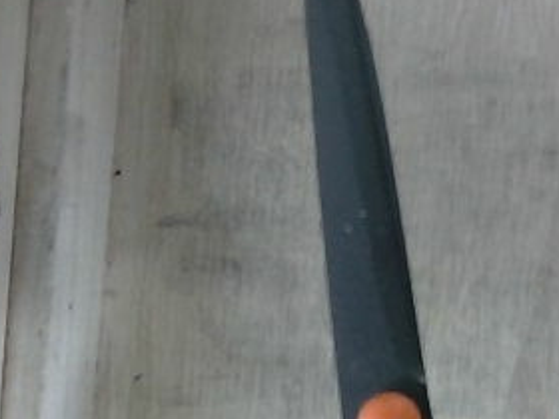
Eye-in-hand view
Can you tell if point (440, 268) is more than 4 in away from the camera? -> Yes
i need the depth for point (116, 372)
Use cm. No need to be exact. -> 24 cm
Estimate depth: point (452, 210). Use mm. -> 236 mm
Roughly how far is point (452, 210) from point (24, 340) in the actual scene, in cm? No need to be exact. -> 11 cm
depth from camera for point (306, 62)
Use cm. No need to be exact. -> 24 cm
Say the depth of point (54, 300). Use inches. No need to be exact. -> 8 in
